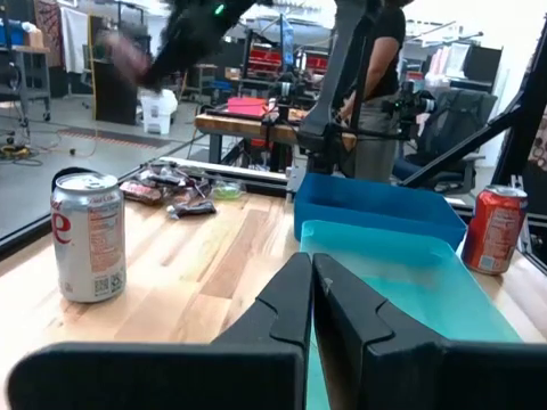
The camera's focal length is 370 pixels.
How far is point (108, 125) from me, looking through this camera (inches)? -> Around 216.5 inches.
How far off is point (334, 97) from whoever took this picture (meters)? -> It's about 0.692 meters away.
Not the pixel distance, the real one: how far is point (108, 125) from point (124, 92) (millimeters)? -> About 544 millimeters.
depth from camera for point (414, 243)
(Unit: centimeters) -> That's 48.0 centimeters.
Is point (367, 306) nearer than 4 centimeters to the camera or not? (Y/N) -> N
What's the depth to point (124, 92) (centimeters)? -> 540.8 centimeters, roughly.
